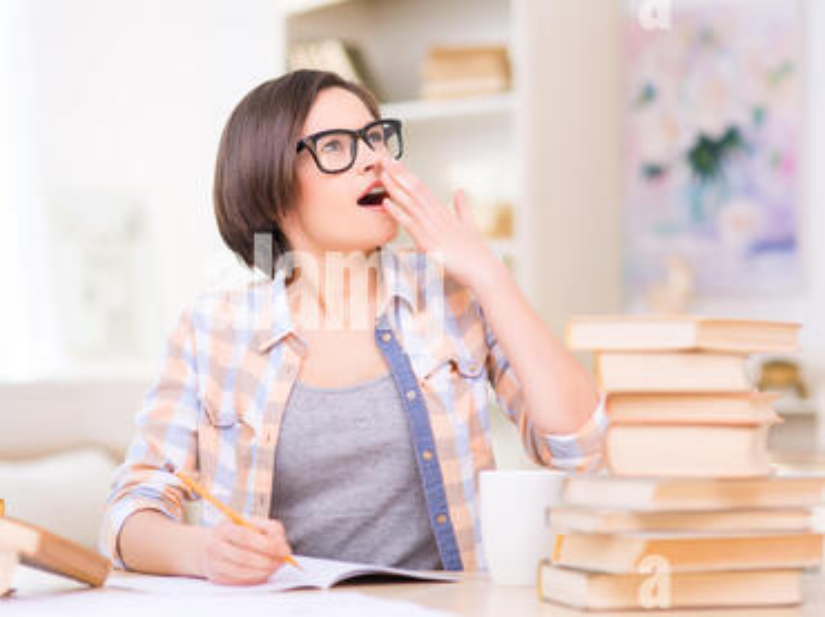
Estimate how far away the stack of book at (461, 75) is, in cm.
524.7
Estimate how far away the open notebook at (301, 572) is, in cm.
196.5
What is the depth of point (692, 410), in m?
1.762
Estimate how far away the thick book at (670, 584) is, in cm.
177.5
